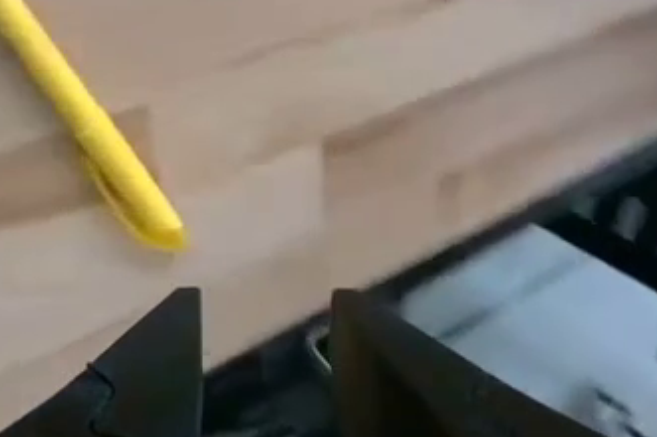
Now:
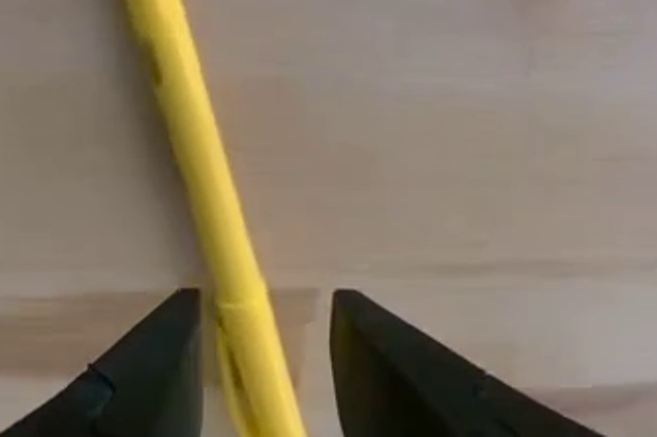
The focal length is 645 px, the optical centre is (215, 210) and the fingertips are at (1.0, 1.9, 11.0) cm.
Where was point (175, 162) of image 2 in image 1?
[3, 41]
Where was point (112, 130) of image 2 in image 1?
out of view
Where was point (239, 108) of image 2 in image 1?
out of view
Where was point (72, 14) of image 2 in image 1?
out of view
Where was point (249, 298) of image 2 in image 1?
[95, 124]
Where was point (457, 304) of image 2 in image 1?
[255, 87]
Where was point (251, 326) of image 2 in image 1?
[105, 145]
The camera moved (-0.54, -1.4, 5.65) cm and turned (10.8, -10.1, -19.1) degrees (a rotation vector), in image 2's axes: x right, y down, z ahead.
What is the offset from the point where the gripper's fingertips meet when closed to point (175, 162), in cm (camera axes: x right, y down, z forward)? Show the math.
Match in image 1: (3, 41)
Lens distortion: small
With the camera's turn undone = (3, 41) rotated by (-10.8, 10.1, 19.1) degrees = (169, 131)
Disparity in y = 131 - 162 = -31 px
Pixels from centre = 131 - 210 = -79 px
Depth = (focal length × move down - pixels from centre × move ahead) / disparity = (645 × (-1.4) - (-79) × 5.65) / (-31) = (-903 - (-446.35)) / (-31) = -456.65 / (-31) = 14.7 cm
Right of the camera = (x - centre x) × depth / focal length = (175 - 215) × 14.7 / 645 = -0.9 cm
Down from the camera = (y - centre y) × depth / focal length = (162 - 210) × 14.7 / 645 = -1.1 cm
From the fingertips = (right, down, depth) - fingertips = (-0.9, -1.1, 14.7) - (1.0, 1.9, 11.0) = (-1.9, -3.0, 3.7) cm
Would the fingertips close on that exact spot? no
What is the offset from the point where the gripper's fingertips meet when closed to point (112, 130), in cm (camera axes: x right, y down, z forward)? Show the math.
Match in image 1: out of view, so can't triangulate
Depth ≈ 13.4 cm
Right of the camera = (x - centre x) × depth / focal length = (112 - 215) × 13.4 / 645 = -2.1 cm
Down from the camera = (y - centre y) × depth / focal length = (130 - 210) × 13.4 / 645 = -1.7 cm
From the fingertips = (right, down, depth) - fingertips = (-2.1, -1.7, 13.4) - (1.0, 1.9, 11.0) = (-3.1, -3.6, 2.4) cm
Would the fingertips close on that exact spot? no
